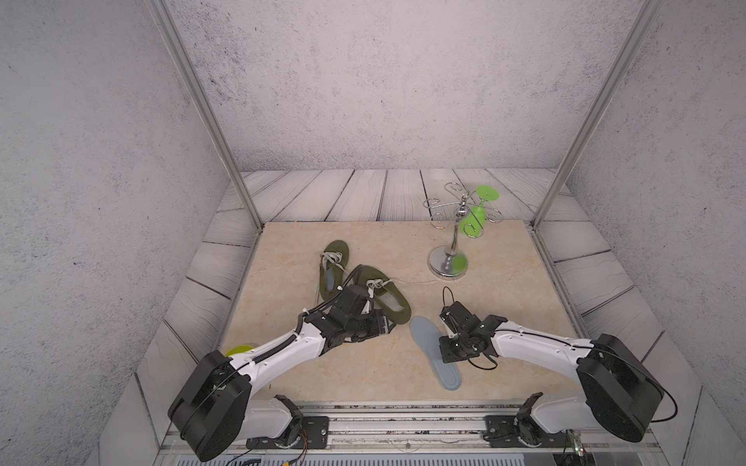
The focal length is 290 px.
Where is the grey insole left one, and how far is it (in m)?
(426, 335), 0.922 m
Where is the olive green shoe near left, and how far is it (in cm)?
(333, 260), 102.4 cm
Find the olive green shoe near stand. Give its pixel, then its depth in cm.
(382, 289), 95.3 cm
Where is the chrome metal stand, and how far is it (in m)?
(450, 261), 1.078 m
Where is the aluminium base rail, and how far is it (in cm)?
(394, 428), 76.1 cm
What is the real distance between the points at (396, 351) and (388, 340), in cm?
4.2
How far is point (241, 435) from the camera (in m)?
0.50
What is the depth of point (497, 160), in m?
1.05
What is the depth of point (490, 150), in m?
1.02
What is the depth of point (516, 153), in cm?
103.5
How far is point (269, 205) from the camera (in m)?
1.20
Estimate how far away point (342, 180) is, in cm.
111.9
